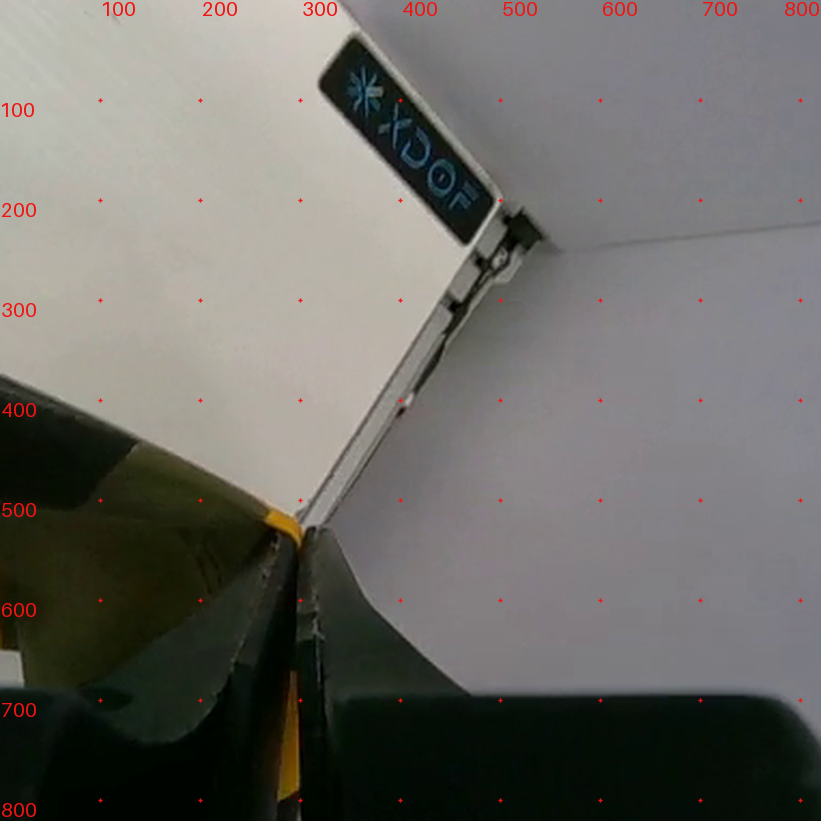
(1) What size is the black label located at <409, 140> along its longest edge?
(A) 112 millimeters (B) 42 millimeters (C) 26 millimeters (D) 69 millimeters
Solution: A
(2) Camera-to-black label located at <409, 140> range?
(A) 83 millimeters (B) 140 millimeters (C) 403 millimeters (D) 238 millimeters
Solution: C
